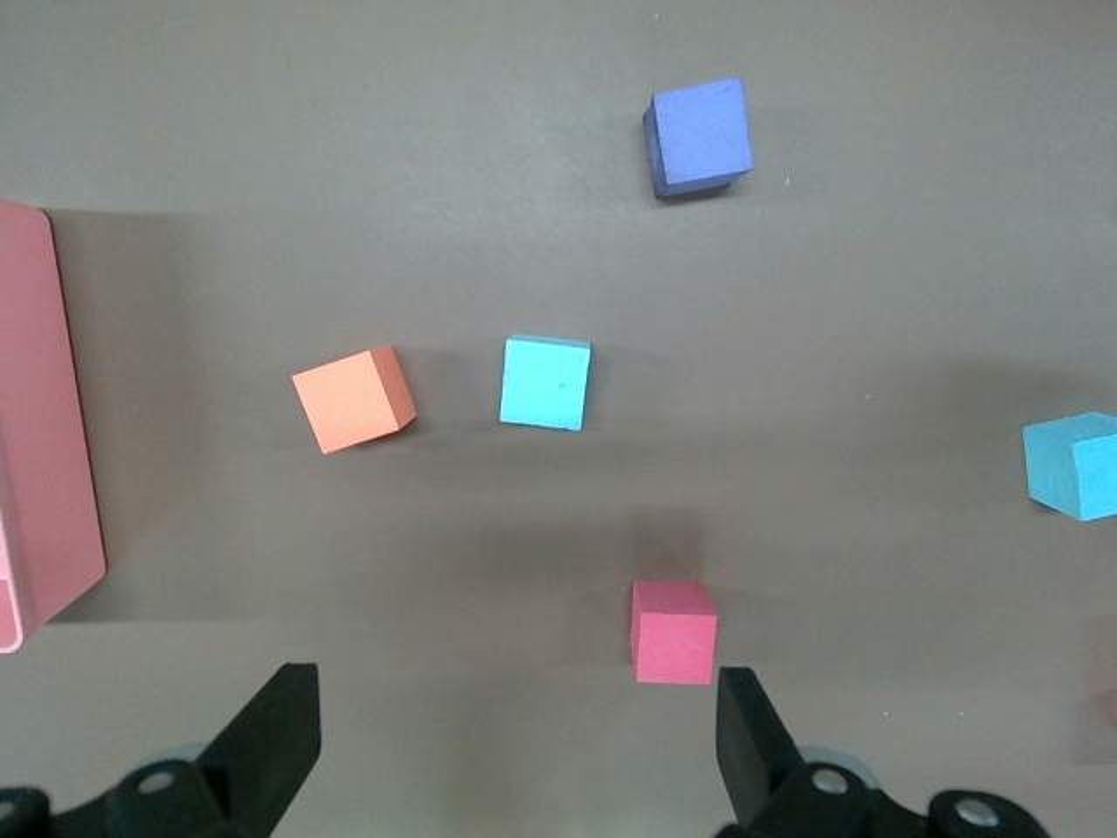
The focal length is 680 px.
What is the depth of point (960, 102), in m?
0.492
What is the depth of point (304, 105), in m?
0.494
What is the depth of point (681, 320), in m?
0.525
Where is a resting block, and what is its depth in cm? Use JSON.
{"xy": [355, 397], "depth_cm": 47.6}
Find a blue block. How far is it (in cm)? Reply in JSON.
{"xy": [545, 367], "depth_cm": 47.6}
